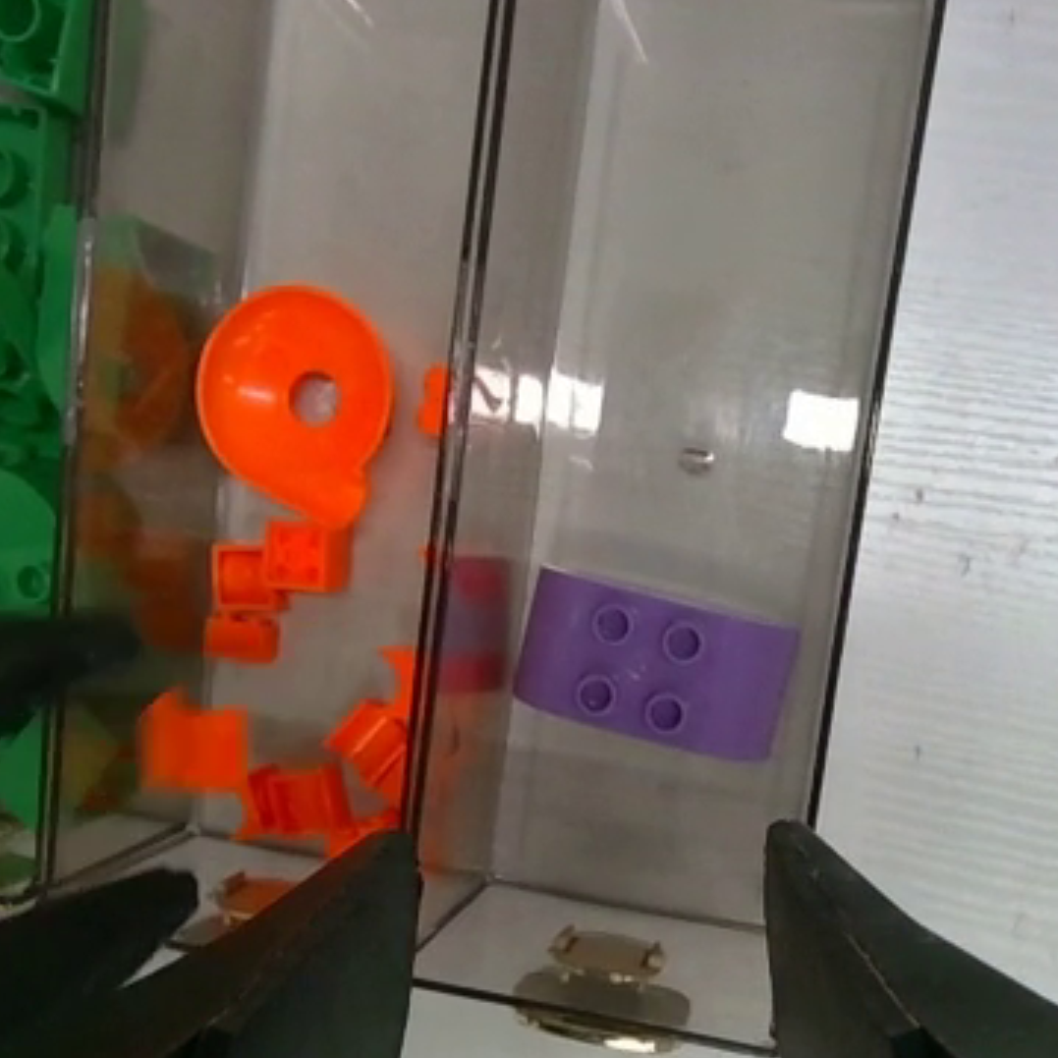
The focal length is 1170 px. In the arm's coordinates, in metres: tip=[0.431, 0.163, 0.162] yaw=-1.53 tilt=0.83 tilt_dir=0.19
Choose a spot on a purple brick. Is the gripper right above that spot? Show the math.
Purple brick: at (661, 670)
Where the gripper would land: (691, 759)
Gap right in the picture ≈ -0.005 m
Gap up in the picture ≈ 0.020 m
Picture right, in the arm's axes = (cos(yaw), sin(yaw)) = (cos(-1.53), sin(-1.53)) = (0.041, -0.999)
Picture up, in the arm's axes = (-sin(yaw), cos(yaw)) = (0.999, 0.041)
Move = gap right · picture right + gap up · picture up = -0.005 · (0.041, -0.999) + 0.020 · (0.999, 0.041) = (0.020, 0.006) m
New position = tip + move = (0.431, 0.163) + (0.020, 0.006) = (0.451, 0.169) m
Length of the move = √(0.020² + 0.006²) = 0.021 m
Lined up (within 0.02 m)? 0.021 ≥ 0.02, so no
